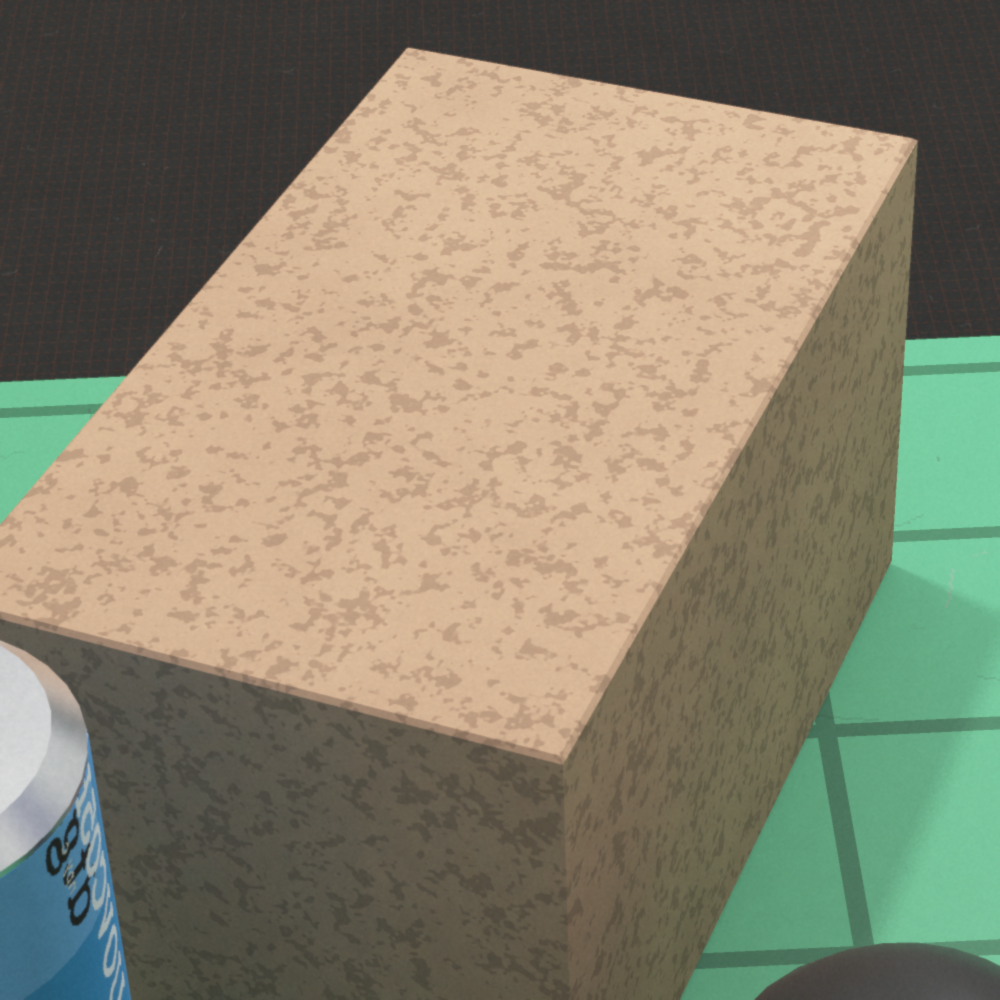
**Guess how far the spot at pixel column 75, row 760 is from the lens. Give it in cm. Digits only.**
37.1

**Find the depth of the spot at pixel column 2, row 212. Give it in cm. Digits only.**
197.4

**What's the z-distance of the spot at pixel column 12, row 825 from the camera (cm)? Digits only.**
36.0

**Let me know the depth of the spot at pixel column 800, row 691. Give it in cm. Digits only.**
54.7

